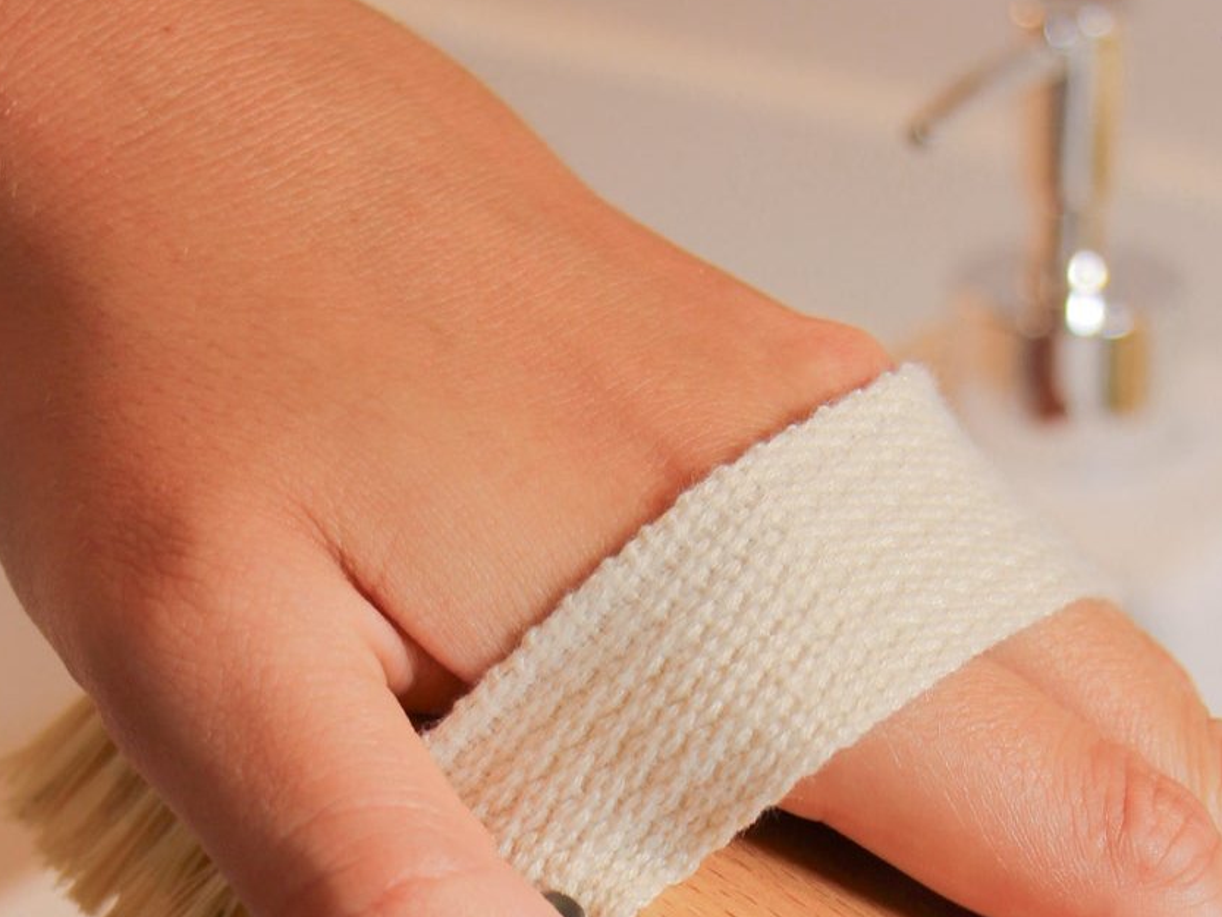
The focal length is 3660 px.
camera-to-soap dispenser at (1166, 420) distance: 62 cm
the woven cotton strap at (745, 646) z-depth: 34 cm
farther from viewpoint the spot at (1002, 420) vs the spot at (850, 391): the spot at (1002, 420)
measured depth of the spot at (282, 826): 33 cm
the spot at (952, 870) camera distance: 36 cm
